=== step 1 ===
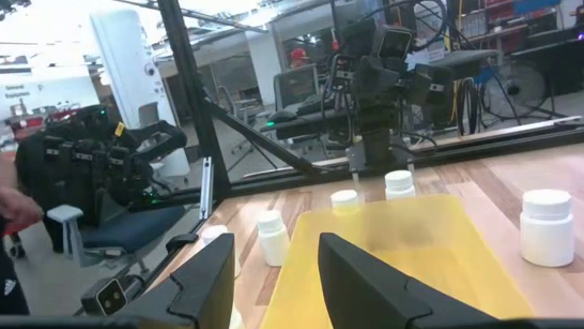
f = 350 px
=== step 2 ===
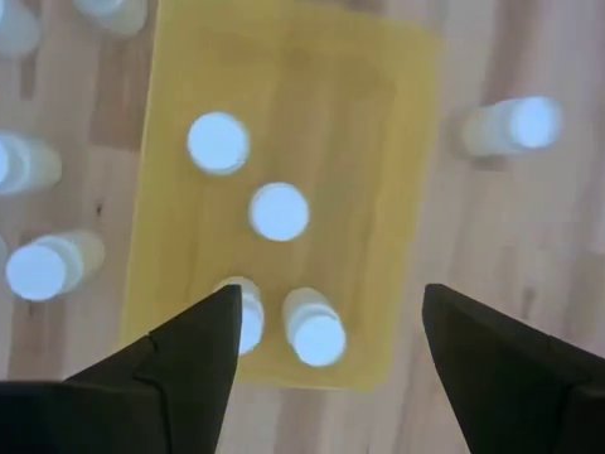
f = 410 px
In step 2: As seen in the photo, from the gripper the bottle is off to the left.
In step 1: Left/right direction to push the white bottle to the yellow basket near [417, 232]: left.
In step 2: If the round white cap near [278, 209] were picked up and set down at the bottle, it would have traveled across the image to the left.
